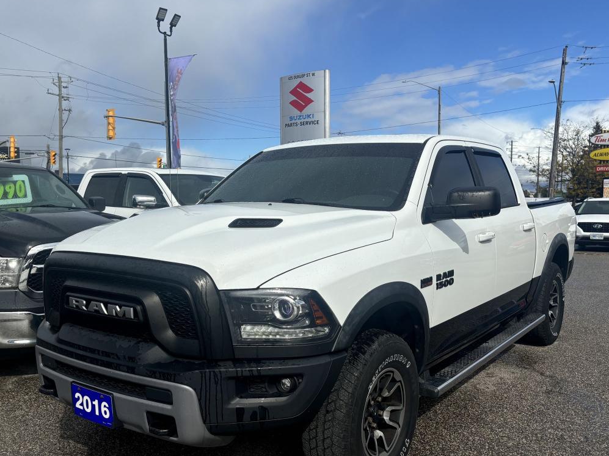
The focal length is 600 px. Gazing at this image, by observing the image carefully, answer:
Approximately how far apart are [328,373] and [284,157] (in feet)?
7.41

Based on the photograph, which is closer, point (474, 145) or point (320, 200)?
point (320, 200)

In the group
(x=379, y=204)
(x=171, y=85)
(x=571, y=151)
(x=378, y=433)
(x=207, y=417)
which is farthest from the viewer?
(x=571, y=151)

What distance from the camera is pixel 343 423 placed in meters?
2.66

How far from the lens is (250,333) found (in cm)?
251

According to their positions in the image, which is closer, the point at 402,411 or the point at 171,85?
the point at 402,411

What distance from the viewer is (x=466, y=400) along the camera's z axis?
438 centimetres

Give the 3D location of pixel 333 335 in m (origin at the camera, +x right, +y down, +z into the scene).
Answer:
(0.12, 0.47, 2.61)

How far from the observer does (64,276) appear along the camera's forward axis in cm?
295

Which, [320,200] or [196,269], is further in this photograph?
[320,200]

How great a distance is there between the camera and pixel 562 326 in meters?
7.04

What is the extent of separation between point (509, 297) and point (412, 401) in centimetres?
197

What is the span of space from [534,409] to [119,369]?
301 cm

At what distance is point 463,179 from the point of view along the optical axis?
4.36m

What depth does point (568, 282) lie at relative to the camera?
35.7 ft

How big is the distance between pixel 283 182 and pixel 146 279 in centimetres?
174

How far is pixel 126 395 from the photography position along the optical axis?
2.63 m

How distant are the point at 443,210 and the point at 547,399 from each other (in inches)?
73.7

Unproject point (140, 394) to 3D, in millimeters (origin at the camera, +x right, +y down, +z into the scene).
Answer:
(-732, 746, 2614)

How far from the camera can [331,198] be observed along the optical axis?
3811 mm

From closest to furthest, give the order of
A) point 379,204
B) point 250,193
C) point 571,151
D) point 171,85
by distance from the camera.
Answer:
1. point 379,204
2. point 250,193
3. point 171,85
4. point 571,151

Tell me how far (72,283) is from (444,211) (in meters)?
2.15

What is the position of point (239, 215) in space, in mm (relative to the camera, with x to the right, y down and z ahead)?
(-366, -72, 3323)
